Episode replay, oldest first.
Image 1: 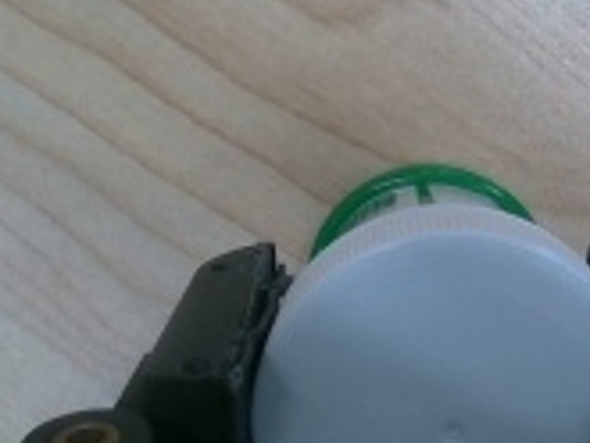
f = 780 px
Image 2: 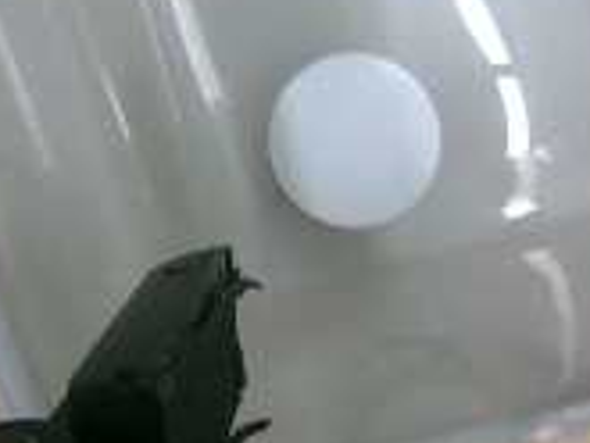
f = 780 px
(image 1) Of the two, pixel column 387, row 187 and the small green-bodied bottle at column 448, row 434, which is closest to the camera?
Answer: the small green-bodied bottle at column 448, row 434
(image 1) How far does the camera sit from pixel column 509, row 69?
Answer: 11.7 cm
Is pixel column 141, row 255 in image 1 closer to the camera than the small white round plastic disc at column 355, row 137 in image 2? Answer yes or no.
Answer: yes
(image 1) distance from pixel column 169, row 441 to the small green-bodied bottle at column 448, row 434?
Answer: 2.6 cm
